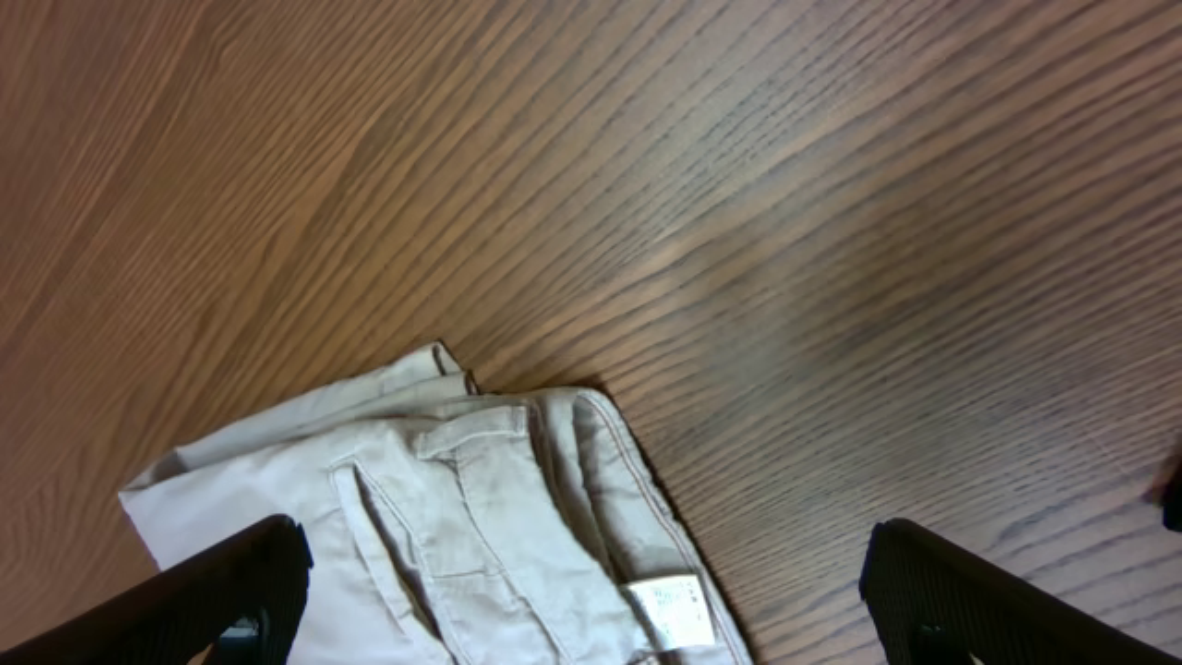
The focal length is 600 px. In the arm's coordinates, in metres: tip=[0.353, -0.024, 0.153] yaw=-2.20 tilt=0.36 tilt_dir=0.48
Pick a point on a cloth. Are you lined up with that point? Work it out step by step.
Cloth: pixel (477, 507)
Where the gripper would land: (716, 315)
Error right in the image ≈ -0.094 m
Error up in the image ≈ -0.085 m
Image right, in the arm's axes = (cos(yaw), sin(yaw)) = (cos(-2.20), sin(-2.20)) = (-0.589, -0.808)
Image up, in the arm's axes = (-sin(yaw), cos(yaw)) = (0.808, -0.589)
Move = error right · image right + error up · image up = -0.094 · (-0.589, -0.808) + (-0.085) · (0.808, -0.589) = (-0.013, 0.126) m
Target = tip + move = (0.353, -0.024) + (-0.013, 0.126) = (0.340, 0.102) m
Length of the move = √((-0.013)² + 0.126²) = 0.127 m
Lined up (within 0.02 m)? 0.127 ≥ 0.02, so no
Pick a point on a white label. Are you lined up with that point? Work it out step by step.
White label: pixel (667, 597)
Where the gripper would land: (716, 315)
Error right in the image ≈ -0.013 m
Error up in the image ≈ -0.132 m
Image right, in the arm's axes = (cos(yaw), sin(yaw)) = (cos(-2.20), sin(-2.20)) = (-0.589, -0.808)
Image up, in the arm's axes = (-sin(yaw), cos(yaw)) = (0.808, -0.589)
Move = error right · image right + error up · image up = -0.013 · (-0.589, -0.808) + (-0.132) · (0.808, -0.589) = (-0.099, 0.088) m
Target = tip + move = (0.353, -0.024) + (-0.099, 0.088) = (0.254, 0.064) m
Length of the move = √((-0.099)² + 0.088²) = 0.132 m
Lined up (within 0.02 m)? 0.132 ≥ 0.02, so no
